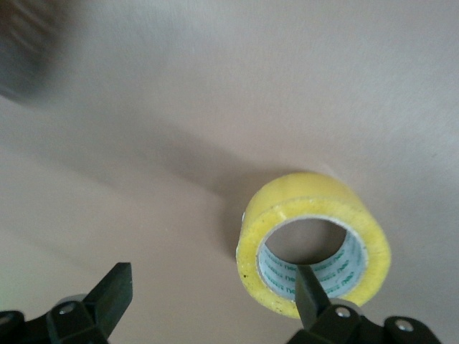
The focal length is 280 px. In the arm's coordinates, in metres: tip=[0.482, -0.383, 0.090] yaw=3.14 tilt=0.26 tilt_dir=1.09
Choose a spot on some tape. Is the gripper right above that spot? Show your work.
Tape: pixel (351, 275)
Spot straight below the gripper: (232, 210)
Offset right in the picture ≈ 0.097 m
Offset up in the picture ≈ -0.032 m
Picture right, in the arm's axes = (cos(yaw), sin(yaw)) = (cos(3.14), sin(3.14)) = (-1.000, 0.002)
Picture up, in the arm's axes = (-sin(yaw), cos(yaw)) = (-0.002, -1.000)
Move = offset right × picture right + offset up × picture up = 0.097 × (-1.000, 0.002) + (-0.032) × (-0.002, -1.000) = (-0.097, 0.032) m
Goal = tip + move = (0.482, -0.383) + (-0.097, 0.032) = (0.385, -0.351) m
Length of the move = √((-0.097)² + 0.032²) = 0.102 m
Lined up (within 0.02 m)? 0.102 ≥ 0.02, so no
